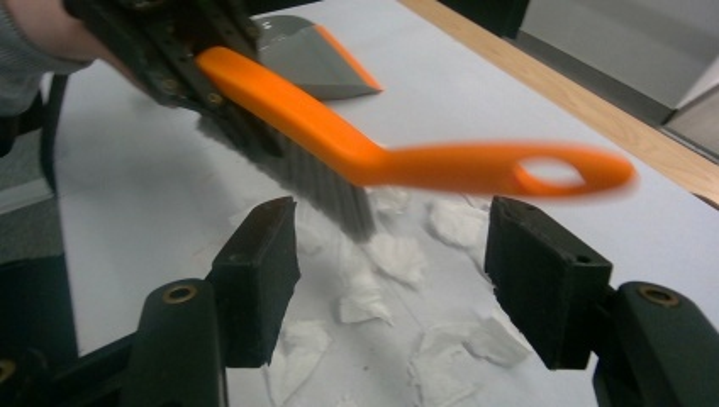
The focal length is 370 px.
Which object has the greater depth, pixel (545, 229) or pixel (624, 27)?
pixel (624, 27)

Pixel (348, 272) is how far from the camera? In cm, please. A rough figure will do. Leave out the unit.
28

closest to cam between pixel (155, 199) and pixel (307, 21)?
pixel (155, 199)

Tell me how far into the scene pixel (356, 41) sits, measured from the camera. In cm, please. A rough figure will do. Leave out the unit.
50

